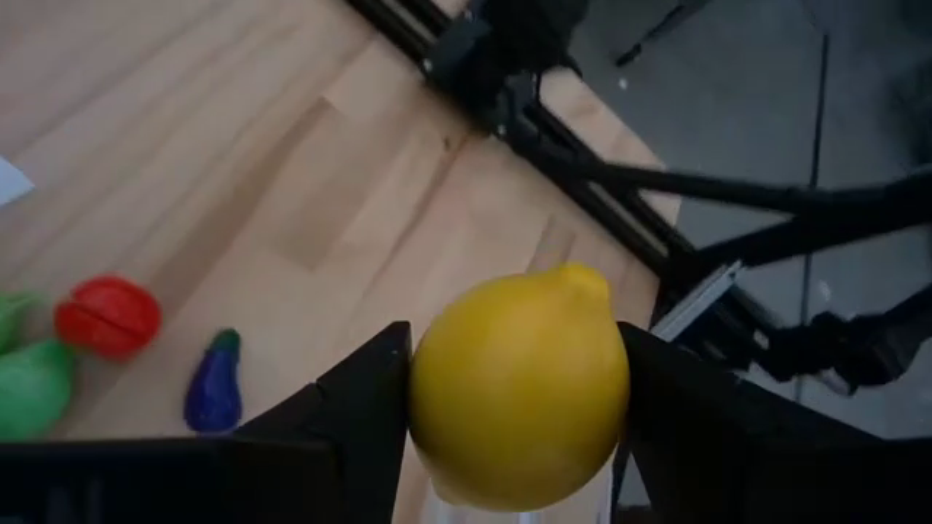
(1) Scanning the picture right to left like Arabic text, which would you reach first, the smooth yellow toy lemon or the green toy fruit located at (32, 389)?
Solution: the smooth yellow toy lemon
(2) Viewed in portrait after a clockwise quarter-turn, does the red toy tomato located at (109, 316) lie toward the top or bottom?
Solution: top
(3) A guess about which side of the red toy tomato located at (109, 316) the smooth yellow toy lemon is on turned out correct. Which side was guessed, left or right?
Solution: right
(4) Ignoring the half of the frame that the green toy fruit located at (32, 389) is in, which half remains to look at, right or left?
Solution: right
